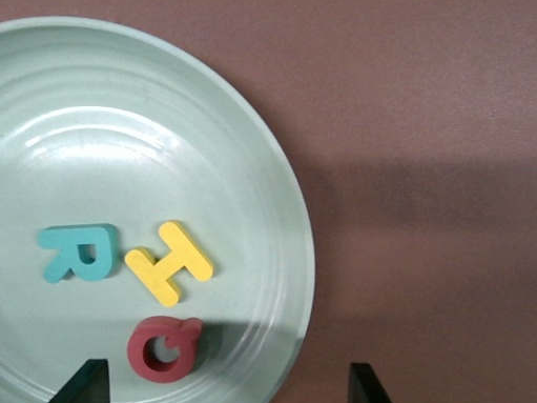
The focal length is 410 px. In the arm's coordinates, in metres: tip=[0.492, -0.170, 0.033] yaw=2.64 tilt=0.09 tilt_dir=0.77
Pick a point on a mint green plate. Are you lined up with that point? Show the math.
Mint green plate: at (57, 121)
Where the gripper would land: (235, 348)
Offset right in the image: about -0.077 m
Offset up in the image: about 0.107 m
Image right, in the arm's axes = (cos(yaw), sin(yaw)) = (cos(2.64), sin(2.64)) = (-0.877, 0.481)
Image up, in the arm's axes = (-sin(yaw), cos(yaw)) = (-0.481, -0.877)
Move = offset right * image right + offset up * image up = -0.077 * (-0.877, 0.481) + 0.107 * (-0.481, -0.877) = (0.016, -0.131) m
New position = tip + move = (0.492, -0.170) + (0.016, -0.131) = (0.508, -0.301) m
Distance to move = sqrt(0.016^2 + (-0.131)^2) = 0.132 m
Lined up (within 0.02 m)? 0.132 >= 0.02, so no
